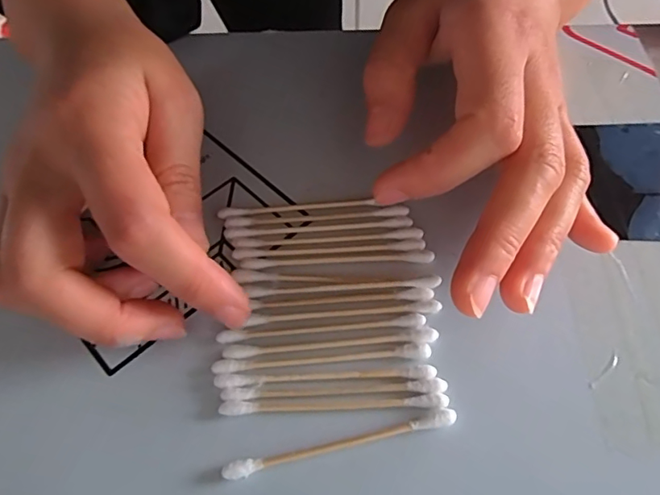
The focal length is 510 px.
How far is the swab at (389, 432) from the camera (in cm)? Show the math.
Edge pixels: (221, 473), (456, 414)
Physical size ≈ 7.3 cm
Size in pixels = sqrt((456 - 221)^2 + (473 - 414)^2) = 242 px
Depth = focal length * physical size / size in pixels = 510 * 7.3 / 242 = 15.4 cm
